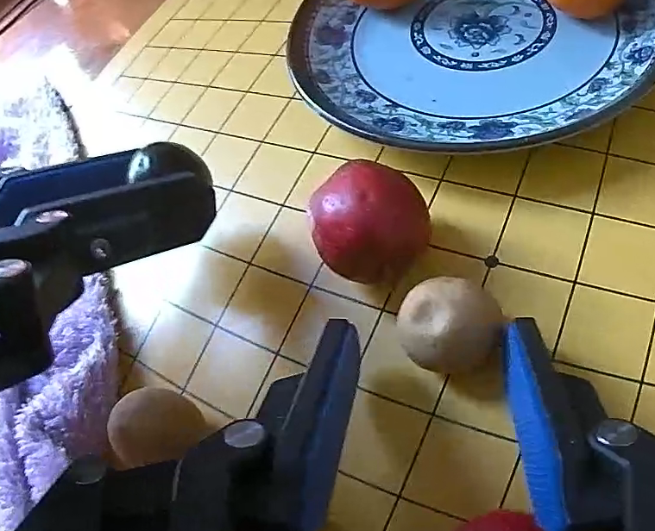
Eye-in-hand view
- What's the straight distance from point (x=72, y=228) over to point (x=148, y=86), in centimetres? Number only.
= 15.9
- depth from camera for point (x=502, y=61)
Report lengths in centimetres. Number only.
= 16.7
- Guess how far point (x=646, y=472) is from the lens. Report lengths in centimetres. Number only.
= 6.4
